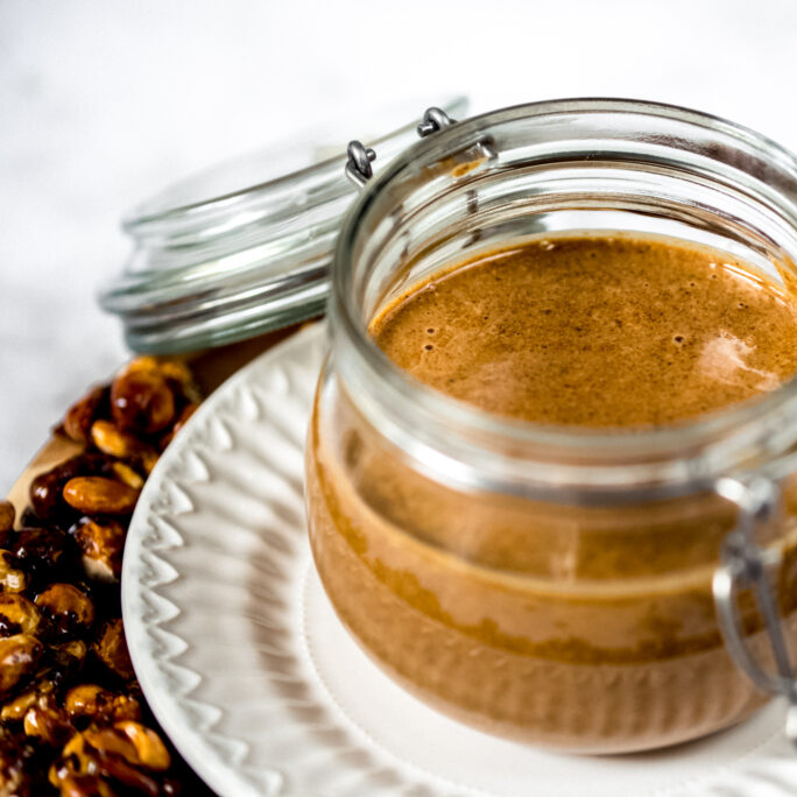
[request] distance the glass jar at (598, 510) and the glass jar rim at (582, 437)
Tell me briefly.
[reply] Just about 1.6 cm.
